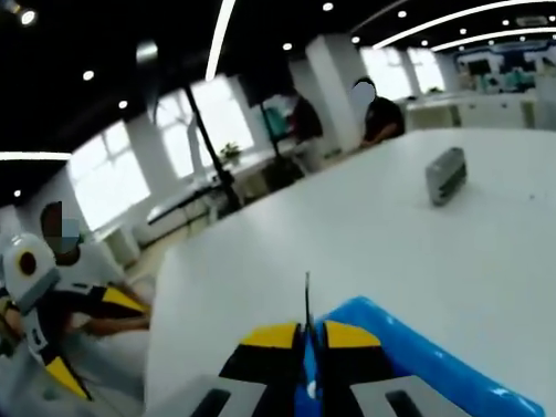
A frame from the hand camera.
How far back from the lens is the blue container at [439, 384]? -> 0.09m
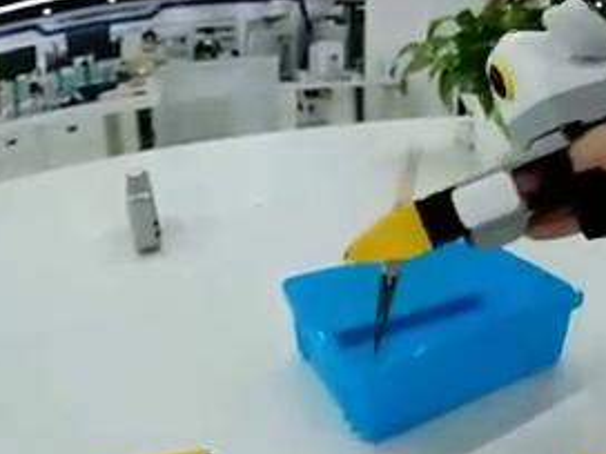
How far back from the lens is the spot at [108, 274]? -> 0.47m
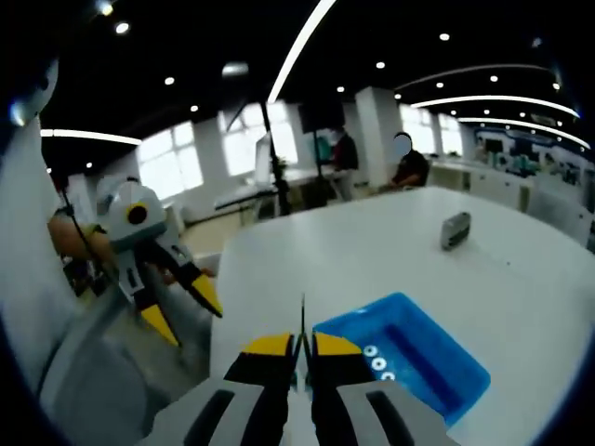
How far back from the lens is the container at [414, 368]? -> 0.16m
